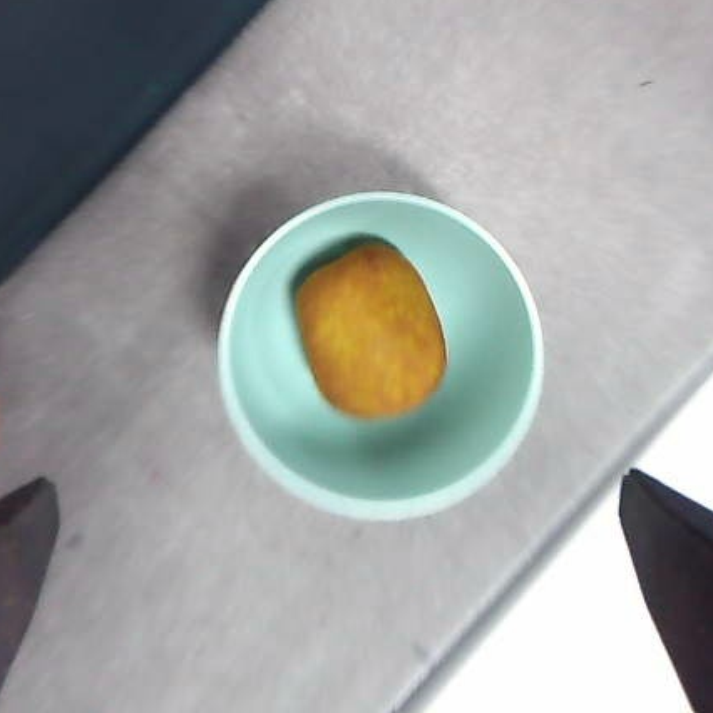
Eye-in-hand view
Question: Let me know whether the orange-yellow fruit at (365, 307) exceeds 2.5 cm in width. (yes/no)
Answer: yes

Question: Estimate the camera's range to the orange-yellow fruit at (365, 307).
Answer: approximately 29.2 cm

